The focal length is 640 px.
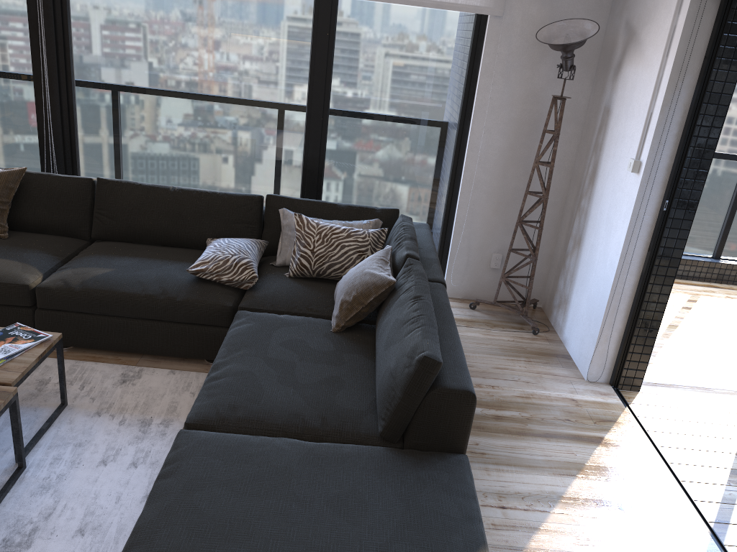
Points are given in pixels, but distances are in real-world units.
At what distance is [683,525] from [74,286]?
9.39ft

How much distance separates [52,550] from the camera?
204 cm

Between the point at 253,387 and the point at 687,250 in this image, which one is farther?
the point at 687,250

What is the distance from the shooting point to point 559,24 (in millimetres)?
3569

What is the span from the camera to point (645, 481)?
2.71 m

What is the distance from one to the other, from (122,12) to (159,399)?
238 centimetres

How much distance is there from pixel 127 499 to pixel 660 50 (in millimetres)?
3002

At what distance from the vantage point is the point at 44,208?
11.9ft

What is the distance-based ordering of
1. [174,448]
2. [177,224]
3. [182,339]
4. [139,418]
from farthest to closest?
[177,224], [182,339], [139,418], [174,448]

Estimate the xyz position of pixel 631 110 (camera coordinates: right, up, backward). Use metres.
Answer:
(1.34, 0.90, -3.26)

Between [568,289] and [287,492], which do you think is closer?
[287,492]

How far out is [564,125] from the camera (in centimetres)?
394

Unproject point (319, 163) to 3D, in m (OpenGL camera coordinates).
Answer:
(-0.32, 0.79, -4.10)

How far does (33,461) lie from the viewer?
241 cm

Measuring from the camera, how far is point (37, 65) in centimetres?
387

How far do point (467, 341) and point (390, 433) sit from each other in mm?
1682

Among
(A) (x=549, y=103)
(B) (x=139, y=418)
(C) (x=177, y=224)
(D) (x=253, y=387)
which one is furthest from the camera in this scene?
(A) (x=549, y=103)

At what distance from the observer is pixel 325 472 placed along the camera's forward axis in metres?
1.98

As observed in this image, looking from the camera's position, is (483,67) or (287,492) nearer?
(287,492)

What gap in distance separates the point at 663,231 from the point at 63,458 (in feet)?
9.42

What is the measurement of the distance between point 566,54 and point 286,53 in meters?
1.63

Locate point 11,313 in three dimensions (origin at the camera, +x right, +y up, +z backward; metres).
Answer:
(-1.73, -0.13, -3.09)

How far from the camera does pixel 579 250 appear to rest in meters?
3.78
